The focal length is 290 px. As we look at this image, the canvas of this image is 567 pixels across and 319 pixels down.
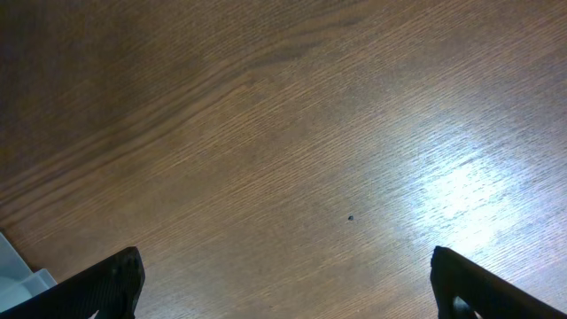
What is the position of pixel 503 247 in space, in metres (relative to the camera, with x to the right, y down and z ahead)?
(0.210, 0.084, 0.269)

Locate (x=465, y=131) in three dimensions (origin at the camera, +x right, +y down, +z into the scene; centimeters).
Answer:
(15.9, -2.3, 24.6)

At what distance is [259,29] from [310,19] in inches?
1.64

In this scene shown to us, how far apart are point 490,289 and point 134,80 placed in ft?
0.851

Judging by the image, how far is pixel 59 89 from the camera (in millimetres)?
238

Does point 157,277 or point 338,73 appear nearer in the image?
point 338,73

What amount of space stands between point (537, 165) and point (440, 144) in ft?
0.297

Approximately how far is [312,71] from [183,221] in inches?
6.88

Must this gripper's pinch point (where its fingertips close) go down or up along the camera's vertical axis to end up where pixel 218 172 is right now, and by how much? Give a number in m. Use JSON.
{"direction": "up", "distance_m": 0.023}

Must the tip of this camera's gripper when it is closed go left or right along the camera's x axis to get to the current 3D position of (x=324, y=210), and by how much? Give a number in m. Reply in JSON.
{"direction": "right", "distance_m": 0.040}

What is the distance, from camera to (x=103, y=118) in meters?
0.243

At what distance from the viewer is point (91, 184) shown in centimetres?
25.5

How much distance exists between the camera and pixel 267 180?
254 mm

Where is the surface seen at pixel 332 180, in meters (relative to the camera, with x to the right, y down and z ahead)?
(0.046, 0.019, 0.254)

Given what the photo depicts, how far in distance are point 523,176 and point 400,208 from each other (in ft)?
0.367

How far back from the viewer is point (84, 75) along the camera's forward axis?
236 mm

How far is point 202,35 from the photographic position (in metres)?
0.230

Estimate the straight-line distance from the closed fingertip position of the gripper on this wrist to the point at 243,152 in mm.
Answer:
163

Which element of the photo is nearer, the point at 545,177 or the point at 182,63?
the point at 182,63

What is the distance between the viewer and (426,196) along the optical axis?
0.258 meters

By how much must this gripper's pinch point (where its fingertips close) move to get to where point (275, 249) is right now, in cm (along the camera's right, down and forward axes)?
(-0.5, 5.0, 17.3)

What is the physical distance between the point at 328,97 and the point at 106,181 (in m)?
0.207

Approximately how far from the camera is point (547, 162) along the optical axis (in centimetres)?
25.2

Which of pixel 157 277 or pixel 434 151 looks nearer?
pixel 434 151

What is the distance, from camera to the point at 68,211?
0.260m
